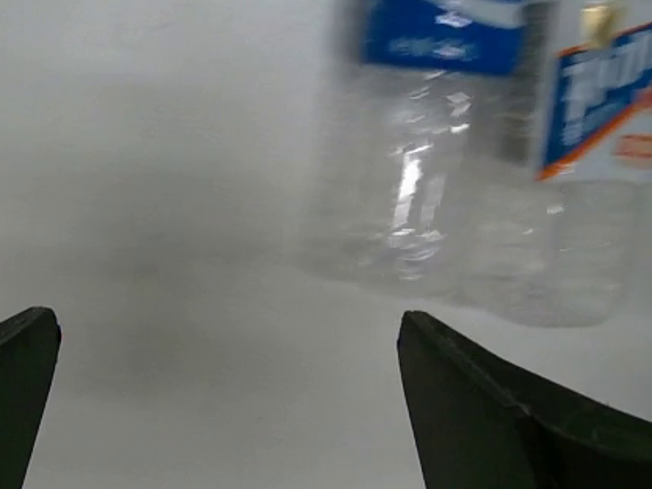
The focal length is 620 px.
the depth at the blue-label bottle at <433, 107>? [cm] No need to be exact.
31 cm
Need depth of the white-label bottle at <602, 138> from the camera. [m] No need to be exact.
0.26 m
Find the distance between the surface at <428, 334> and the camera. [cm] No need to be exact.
13 cm
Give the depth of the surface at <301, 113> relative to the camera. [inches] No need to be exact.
12 in
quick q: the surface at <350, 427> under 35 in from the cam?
yes
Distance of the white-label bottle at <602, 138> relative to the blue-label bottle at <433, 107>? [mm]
79 mm
